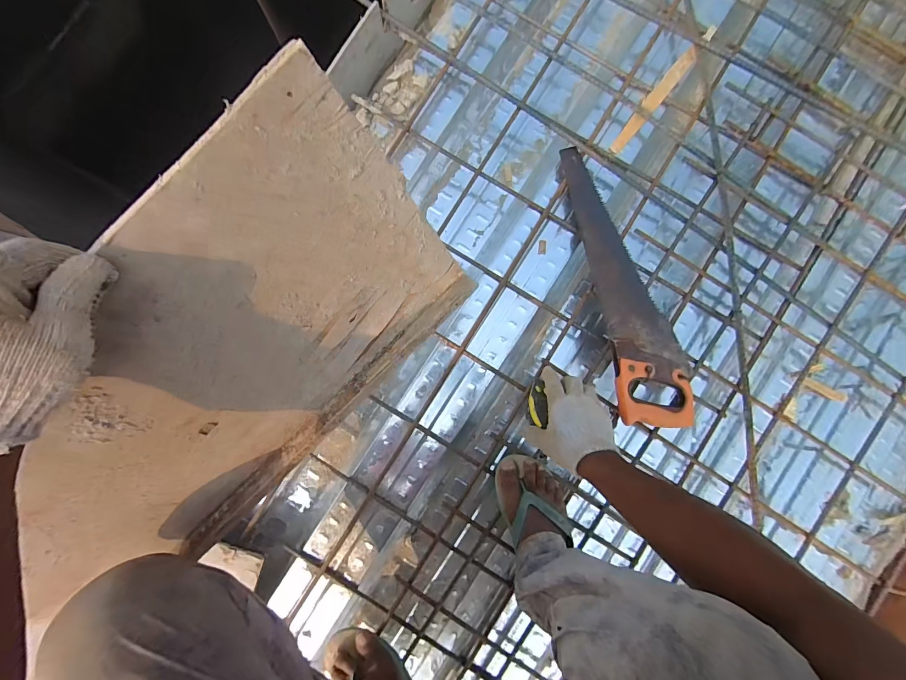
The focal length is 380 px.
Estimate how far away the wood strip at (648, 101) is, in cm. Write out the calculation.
Opposite edges: (694, 49), (610, 151)
Real size ≈ 24.8 cm
Size in the image = √((694 - 610)² + (151 - 49)²) = 132 px
Distance from the camera = focal length × real size / size in the image = 380 × 24.8 / 132 = 71.4 cm
